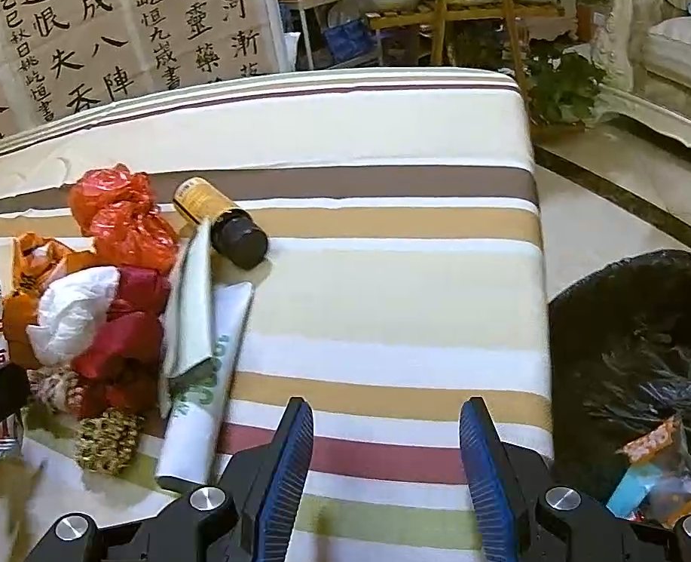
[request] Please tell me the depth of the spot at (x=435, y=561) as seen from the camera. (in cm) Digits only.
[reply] 10.9
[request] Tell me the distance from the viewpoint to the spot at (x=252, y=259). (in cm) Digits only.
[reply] 21.0
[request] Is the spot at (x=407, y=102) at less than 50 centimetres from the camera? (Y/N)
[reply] Y
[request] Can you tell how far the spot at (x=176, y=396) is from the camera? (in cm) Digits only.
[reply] 15.2
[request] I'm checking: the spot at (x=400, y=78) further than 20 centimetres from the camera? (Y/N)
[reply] Y
